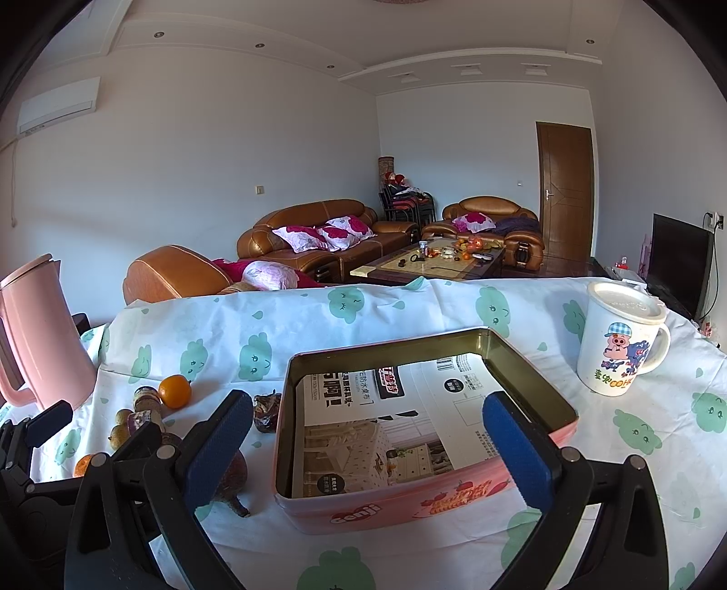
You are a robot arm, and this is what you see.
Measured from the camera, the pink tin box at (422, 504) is 0.13 metres away.
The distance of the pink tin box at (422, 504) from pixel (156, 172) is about 2.63 metres.
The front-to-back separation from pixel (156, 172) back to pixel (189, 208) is 0.37 metres.
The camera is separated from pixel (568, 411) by 0.15 metres.
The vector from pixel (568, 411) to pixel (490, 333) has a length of 0.12 metres.
